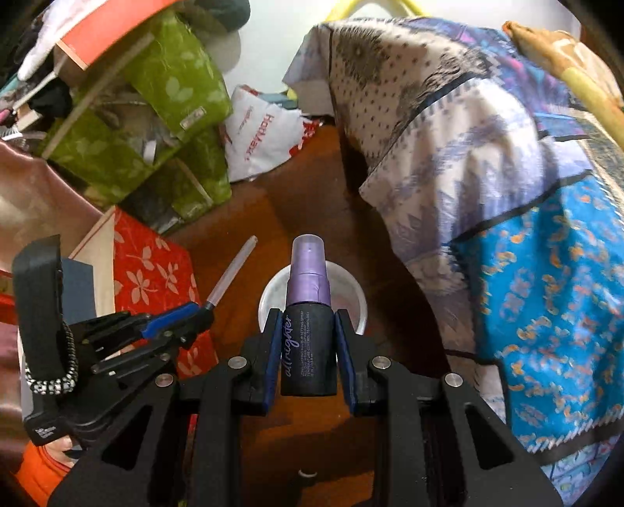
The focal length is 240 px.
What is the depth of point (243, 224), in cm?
72.3
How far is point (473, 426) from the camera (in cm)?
4.6
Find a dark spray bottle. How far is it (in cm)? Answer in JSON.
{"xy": [308, 351], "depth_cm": 10.0}
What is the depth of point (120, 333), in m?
0.143
